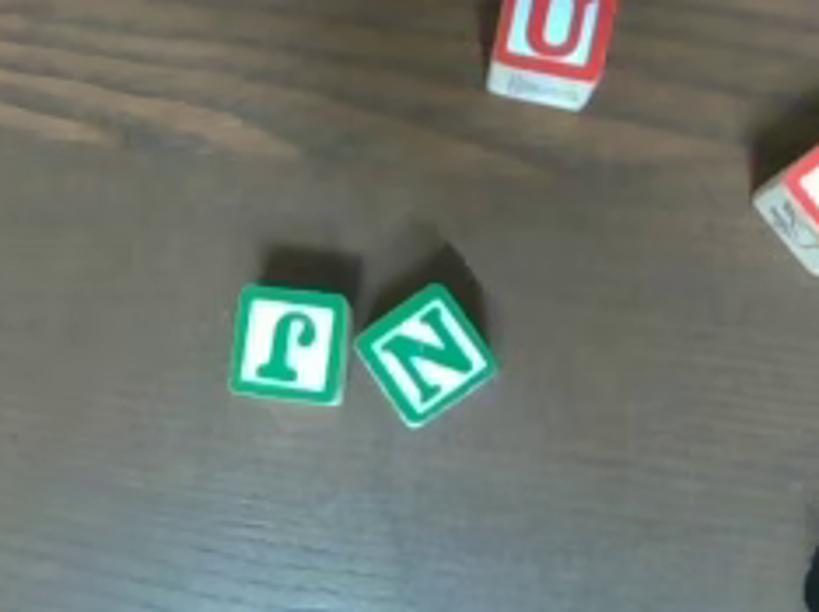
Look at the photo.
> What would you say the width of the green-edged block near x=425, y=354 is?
Measured across, the green-edged block near x=425, y=354 comes to 2.9 cm.
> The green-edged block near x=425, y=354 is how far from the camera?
Relative to the camera, the green-edged block near x=425, y=354 sits at a depth of 30.8 cm.
